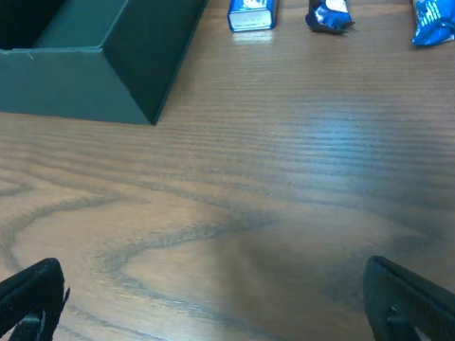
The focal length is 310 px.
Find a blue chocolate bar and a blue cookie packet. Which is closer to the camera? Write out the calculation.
Blue chocolate bar: at (254, 19), depth ≈ 26.4 cm
Blue cookie packet: at (328, 17), depth ≈ 23.4 cm
Depths: 23.4 < 26.4
Closer to the camera: blue cookie packet
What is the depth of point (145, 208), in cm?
21.4
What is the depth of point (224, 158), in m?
0.218
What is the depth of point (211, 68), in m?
0.264
